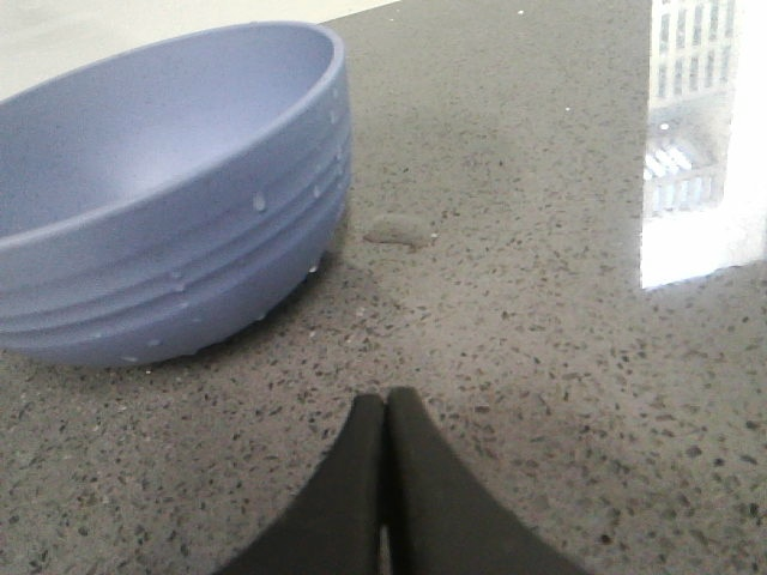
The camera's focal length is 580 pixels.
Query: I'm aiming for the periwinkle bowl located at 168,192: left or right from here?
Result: Left.
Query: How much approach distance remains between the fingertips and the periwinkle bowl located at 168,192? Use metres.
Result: ~0.025 m.
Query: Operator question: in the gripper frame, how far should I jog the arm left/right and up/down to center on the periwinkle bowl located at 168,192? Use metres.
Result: 0.047 m left, then 0.044 m up.
